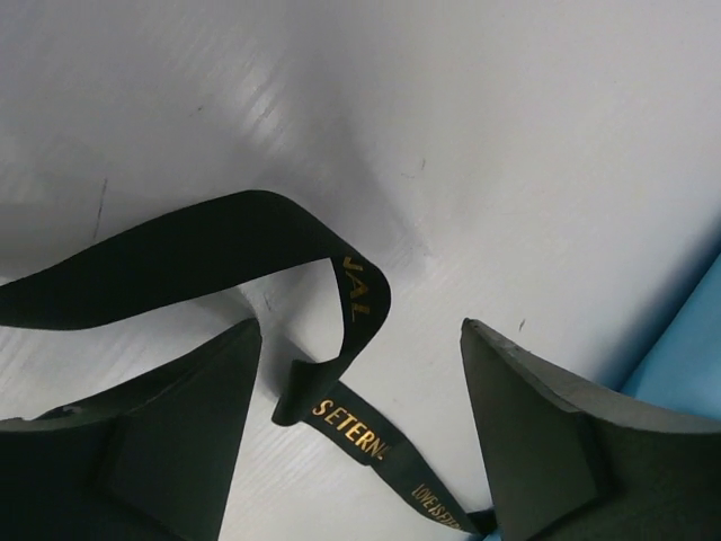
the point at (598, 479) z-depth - 2.5 in.
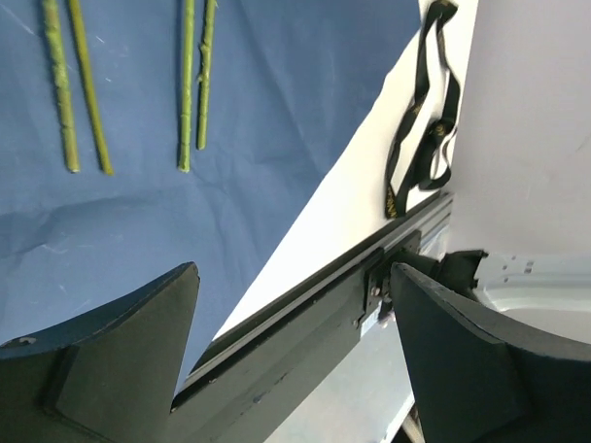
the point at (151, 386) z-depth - 4.1 in.
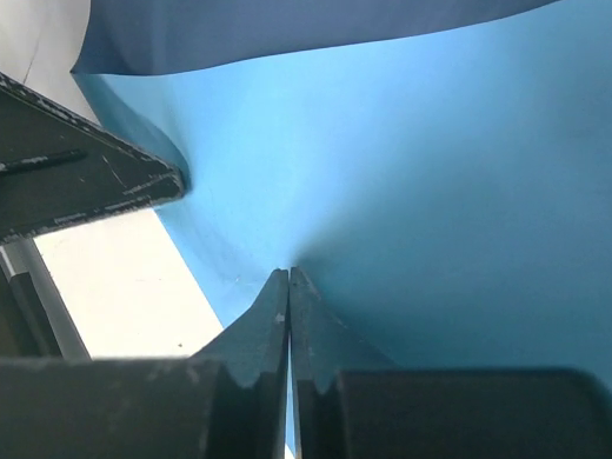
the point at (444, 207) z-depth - 4.8 in.
